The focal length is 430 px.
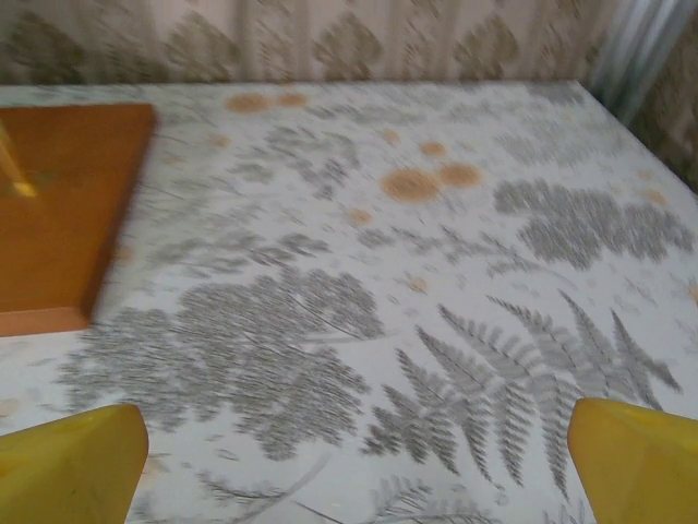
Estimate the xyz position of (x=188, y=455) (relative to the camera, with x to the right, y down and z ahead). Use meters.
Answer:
(-0.068, 0.080, 0.175)

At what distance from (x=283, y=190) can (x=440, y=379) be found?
16.9 centimetres

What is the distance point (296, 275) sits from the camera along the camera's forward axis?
246mm

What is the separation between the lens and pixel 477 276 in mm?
250

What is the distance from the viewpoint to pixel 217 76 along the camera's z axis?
0.42 metres

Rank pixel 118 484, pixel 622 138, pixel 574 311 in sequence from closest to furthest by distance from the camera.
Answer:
pixel 118 484 < pixel 574 311 < pixel 622 138

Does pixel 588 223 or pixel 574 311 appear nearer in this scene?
pixel 574 311

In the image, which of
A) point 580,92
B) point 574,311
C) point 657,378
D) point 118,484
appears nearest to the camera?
point 118,484

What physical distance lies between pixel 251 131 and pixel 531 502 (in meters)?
0.32

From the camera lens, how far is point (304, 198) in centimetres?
29.4

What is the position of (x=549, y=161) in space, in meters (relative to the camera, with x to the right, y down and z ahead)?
(0.158, -0.081, 0.340)

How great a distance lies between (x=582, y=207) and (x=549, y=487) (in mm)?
200

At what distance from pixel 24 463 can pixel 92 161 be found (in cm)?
26.9

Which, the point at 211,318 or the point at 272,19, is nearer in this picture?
the point at 211,318

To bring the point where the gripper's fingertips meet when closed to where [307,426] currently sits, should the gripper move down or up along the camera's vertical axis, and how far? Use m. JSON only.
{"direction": "down", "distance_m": 0.036}

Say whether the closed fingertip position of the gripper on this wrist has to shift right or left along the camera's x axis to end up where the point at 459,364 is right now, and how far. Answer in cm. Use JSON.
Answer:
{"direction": "right", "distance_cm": 5.2}

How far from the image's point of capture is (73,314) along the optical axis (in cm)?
20.6

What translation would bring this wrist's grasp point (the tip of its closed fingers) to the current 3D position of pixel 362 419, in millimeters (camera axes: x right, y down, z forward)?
(3, 34, 95)

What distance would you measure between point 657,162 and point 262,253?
32.6 cm

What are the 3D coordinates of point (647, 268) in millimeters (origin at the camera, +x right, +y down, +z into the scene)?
(182, 4, 260)

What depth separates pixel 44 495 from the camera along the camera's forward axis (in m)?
0.07

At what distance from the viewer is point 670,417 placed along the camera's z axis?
79mm

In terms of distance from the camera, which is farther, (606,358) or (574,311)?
(574,311)

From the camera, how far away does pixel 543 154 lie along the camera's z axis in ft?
1.14

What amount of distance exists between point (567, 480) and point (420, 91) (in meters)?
0.36

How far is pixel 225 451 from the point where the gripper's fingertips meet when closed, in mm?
108

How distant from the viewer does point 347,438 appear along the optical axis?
182mm
